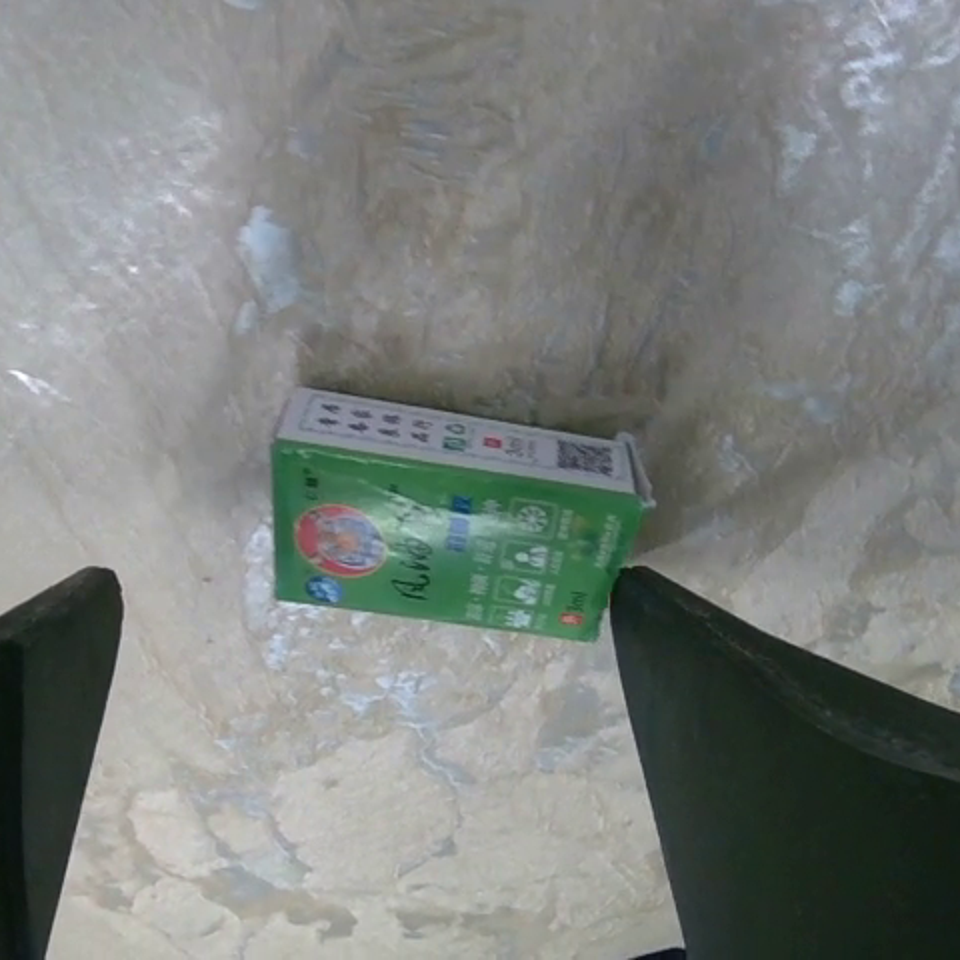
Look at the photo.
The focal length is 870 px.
The small green box at 455,519 is to the right of the end effector, true? Answer yes or no.
Answer: Yes.
